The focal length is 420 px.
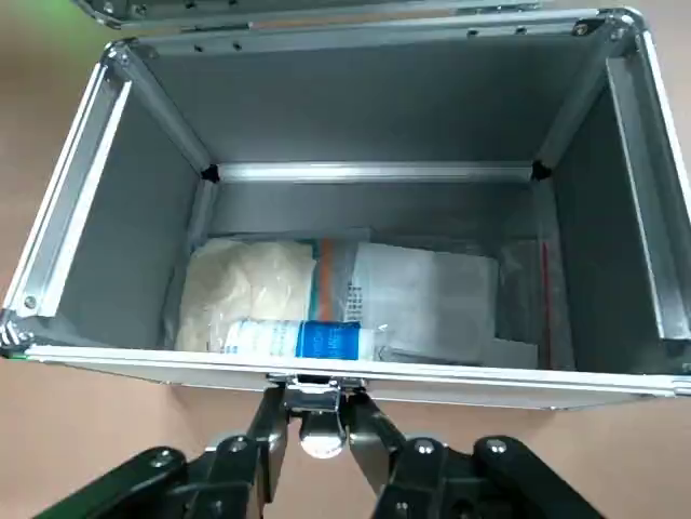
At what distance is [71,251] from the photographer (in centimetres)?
17.6

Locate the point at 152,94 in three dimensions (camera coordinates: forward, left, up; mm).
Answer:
(230, 108, 92)

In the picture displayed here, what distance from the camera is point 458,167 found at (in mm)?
284

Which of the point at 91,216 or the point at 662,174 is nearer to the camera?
the point at 662,174

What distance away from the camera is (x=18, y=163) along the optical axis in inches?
13.68

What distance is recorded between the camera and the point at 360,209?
11.30 inches

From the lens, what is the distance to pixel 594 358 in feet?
0.686

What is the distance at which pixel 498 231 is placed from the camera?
0.884 ft

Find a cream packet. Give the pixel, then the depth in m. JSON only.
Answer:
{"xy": [243, 297], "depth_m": 0.259}

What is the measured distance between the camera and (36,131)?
35.9 cm

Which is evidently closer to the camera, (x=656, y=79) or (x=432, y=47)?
(x=656, y=79)

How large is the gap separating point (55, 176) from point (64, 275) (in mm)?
43

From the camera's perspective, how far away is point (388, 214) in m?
0.283

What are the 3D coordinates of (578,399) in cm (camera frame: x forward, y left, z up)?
(16.0, -8.9, -5.3)

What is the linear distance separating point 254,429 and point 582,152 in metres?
0.214

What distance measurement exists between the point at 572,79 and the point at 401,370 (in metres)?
0.178

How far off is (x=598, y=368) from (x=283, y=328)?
0.540 feet

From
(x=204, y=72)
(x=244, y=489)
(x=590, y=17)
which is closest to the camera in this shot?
(x=244, y=489)
